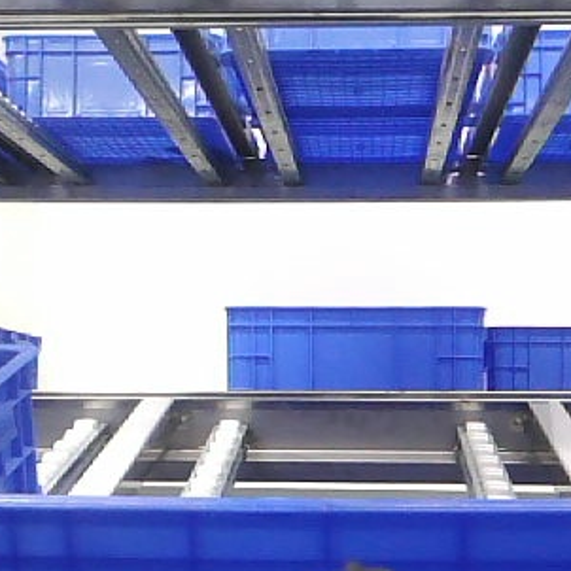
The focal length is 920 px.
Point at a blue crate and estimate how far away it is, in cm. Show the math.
Pixel: (282, 346)
Endpoints: (229, 347), (482, 350)
Size in the image = sqrt((482 - 229)**2 + (350 - 347)**2) = 253 px
Actual size ~ 36.5 cm
Depth = focal length * actual size / size in the image = 920 * 36.5 / 253 = 132.7 cm
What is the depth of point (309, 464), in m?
1.100
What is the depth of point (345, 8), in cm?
100.3
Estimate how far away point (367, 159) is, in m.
1.717
